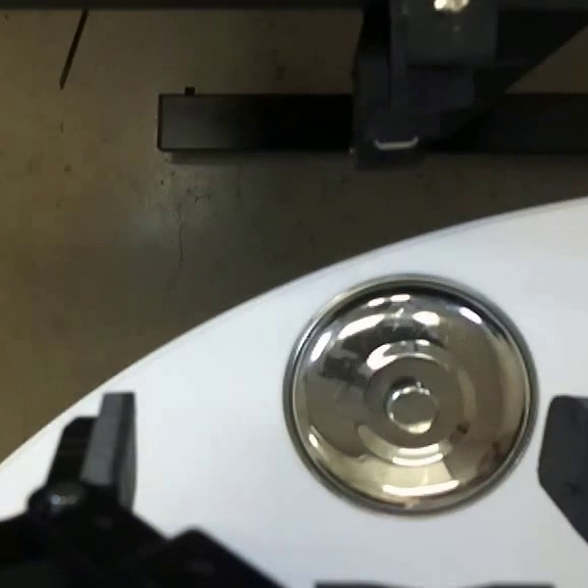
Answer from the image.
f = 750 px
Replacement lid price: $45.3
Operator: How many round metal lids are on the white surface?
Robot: There is one round metal lid.
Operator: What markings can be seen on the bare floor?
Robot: Thin cracks and small dark specks
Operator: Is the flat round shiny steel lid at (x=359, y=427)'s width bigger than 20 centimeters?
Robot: no
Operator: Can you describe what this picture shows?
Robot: A shiny round metal lid lies on a white curved-edge table, with black gripper parts at the edges of the view and a brownish floor with black metal framework beyond.
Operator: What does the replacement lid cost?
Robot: $45.3
